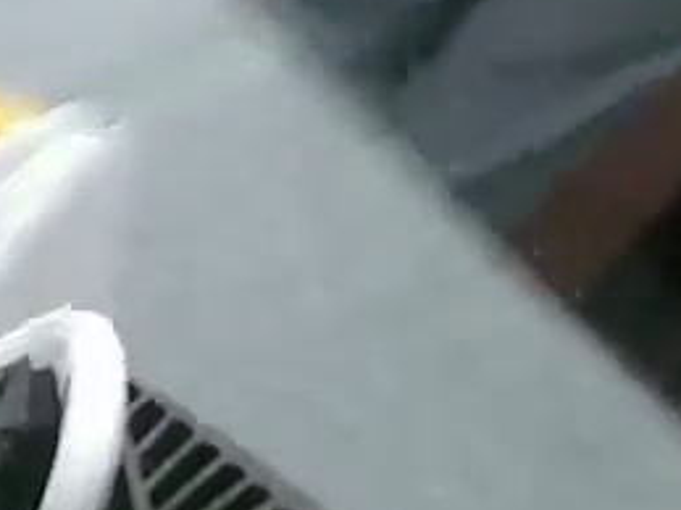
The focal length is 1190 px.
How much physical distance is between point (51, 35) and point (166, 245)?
0.429 ft

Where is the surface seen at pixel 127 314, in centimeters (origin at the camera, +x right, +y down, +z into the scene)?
(-8.4, 2.4, 46.8)

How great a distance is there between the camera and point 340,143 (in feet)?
1.937

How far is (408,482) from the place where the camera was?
47.7 centimetres

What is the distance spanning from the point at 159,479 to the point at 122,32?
1.604 ft

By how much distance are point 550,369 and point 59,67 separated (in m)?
0.259

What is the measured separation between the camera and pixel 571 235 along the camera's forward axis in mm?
1449

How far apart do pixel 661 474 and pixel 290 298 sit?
173 millimetres

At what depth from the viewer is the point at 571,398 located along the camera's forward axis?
1.792 feet

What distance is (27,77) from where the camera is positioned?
52.7 centimetres

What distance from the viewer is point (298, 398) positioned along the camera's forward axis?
0.479 meters

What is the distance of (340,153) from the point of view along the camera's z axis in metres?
0.586

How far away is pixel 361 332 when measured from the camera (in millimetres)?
516

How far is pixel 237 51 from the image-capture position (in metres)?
0.603

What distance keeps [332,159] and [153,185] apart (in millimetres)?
101

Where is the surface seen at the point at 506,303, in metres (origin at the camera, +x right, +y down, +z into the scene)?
(0.074, 0.022, 0.567)

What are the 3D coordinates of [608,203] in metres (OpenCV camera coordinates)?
(0.296, -0.059, 1.411)
